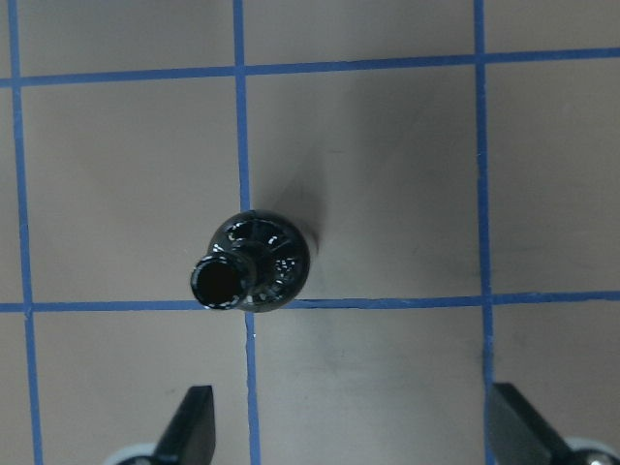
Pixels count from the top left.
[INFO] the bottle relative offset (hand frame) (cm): 4 left, 3 up, 9 forward
